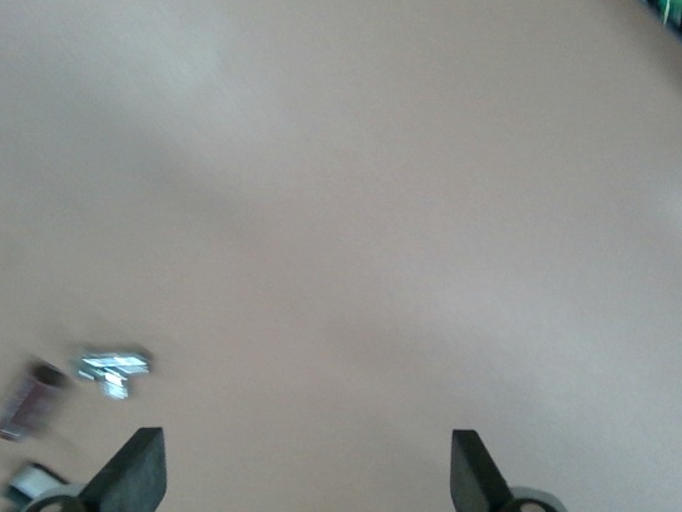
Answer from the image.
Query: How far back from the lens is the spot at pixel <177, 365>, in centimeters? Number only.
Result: 41.3
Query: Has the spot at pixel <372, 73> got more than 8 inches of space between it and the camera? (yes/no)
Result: yes
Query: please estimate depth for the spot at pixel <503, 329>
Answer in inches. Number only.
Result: 16.3
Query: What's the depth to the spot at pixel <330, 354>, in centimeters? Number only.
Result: 41.5
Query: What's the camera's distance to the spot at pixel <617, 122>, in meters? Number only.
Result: 0.402
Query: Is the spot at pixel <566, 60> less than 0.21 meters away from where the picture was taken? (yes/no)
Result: no
